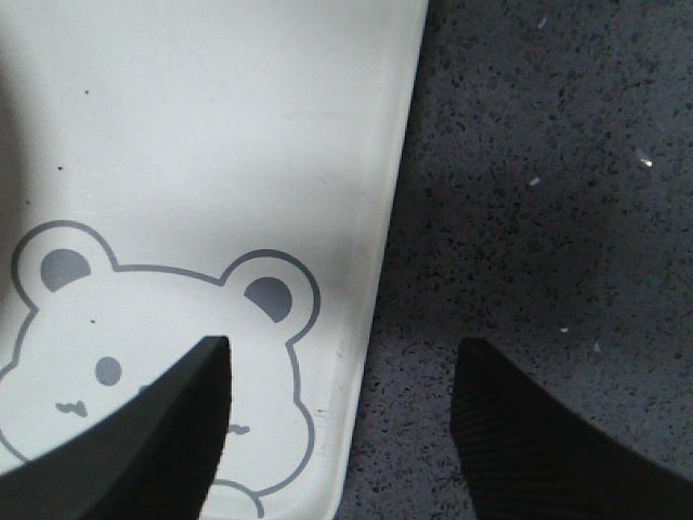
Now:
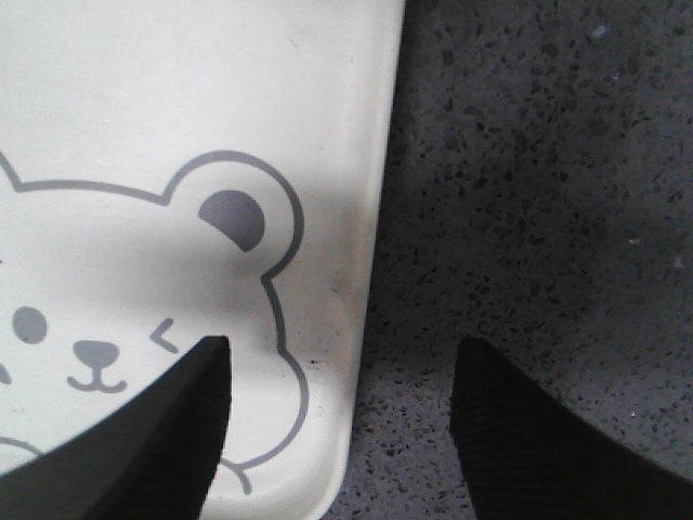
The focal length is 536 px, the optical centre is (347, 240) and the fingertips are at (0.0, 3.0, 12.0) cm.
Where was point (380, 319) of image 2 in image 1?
[373, 379]
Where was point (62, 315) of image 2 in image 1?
[134, 365]
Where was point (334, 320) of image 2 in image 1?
[338, 378]
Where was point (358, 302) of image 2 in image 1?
[358, 362]
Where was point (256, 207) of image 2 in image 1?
[286, 290]
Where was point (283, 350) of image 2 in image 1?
[297, 400]
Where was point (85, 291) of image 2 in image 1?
[153, 347]
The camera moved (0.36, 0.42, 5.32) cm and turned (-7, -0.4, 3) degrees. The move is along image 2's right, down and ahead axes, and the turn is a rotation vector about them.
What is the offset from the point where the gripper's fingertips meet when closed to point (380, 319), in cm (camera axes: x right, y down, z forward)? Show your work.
Same point in image 1: (373, 379)
Lens distortion: small
With the camera's turn undone = (373, 379) rotated by (7, 0.4, -3) degrees = (381, 309)
Parallax in y = 309 - 319 = -10 px
Pixels from centre = 309 - 240 = 69 px
Depth = (focal length * move down - pixels from centre * move ahead) / parallax = (536 * 0.42 - 69 * 5.32) / (-10) = (225.12 - 367.08) / (-10) = -141.96 / (-10) = 14.2 cm
Right of the camera = (x - centre x) * depth / focal length = (380 - 347) * 14.2 / 536 = 0.9 cm
Down from the camera = (y - centre y) * depth / focal length = (319 - 240) * 14.2 / 536 = 2.1 cm
Offset = (right, down, depth) - fingertips = (0.9, 2.1, 14.2) - (0.0, 3.0, 12.0) = (0.9, -0.9, 2.2) cm
Would the fingertips close on that exact spot? no
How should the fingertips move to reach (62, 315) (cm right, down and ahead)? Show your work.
Same point in image 1: (134, 365)
Lens distortion: small
With the camera's turn undone = (134, 365) rotated by (7, 0.4, -3) degrees = (148, 308)
Parallax in x = 148 - 62 = 86 px
Pixels from centre = 148 - 347 = -199 px
Depth = (focal length * move right - pixels from centre * move ahead) / parallax = (536 * 0.36 - (-199) * 5.32) / 86 = (192.96 - (-1058.68)) / 86 = 1251.64 / 86 = 14.6 cm
Right of the camera = (x - centre x) * depth / focal length = (62 - 347) * 14.6 / 536 = -7.8 cm
Down from the camera = (y - centre y) * depth / focal length = (315 - 240) * 14.6 / 536 = 2.0 cm
Offset = (right, down, depth) - fingertips = (-7.8, 2.0, 14.6) - (0.0, 3.0, 12.0) = (-7.8, -1.0, 2.6) cm
Would the fingertips close on that exact spot? no
